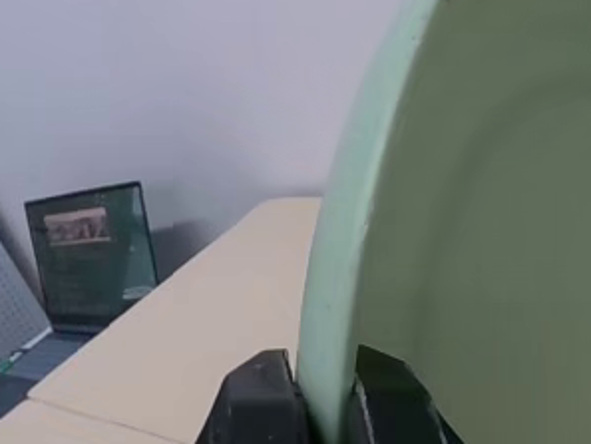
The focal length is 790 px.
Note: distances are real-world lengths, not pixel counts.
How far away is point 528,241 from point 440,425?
0.230 ft

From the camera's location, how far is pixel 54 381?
2.337 feet

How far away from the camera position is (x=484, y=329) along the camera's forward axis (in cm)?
12.7

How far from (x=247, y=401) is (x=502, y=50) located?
0.08 metres

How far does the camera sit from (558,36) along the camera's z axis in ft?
0.45

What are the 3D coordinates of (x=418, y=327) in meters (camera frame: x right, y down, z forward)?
(0.018, 0.015, 0.116)

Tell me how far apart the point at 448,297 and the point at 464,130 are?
2.6cm

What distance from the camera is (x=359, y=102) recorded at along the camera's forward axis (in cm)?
8.8

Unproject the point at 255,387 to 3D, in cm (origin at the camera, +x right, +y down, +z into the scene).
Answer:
(-0.4, 1.6, 7.6)

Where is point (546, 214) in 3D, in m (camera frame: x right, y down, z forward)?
(0.043, -0.001, 0.140)

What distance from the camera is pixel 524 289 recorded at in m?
0.14

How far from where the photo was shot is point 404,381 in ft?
0.26

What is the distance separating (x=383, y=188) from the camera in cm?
8.0

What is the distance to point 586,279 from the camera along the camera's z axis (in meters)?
0.15

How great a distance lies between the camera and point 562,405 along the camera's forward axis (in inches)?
5.53
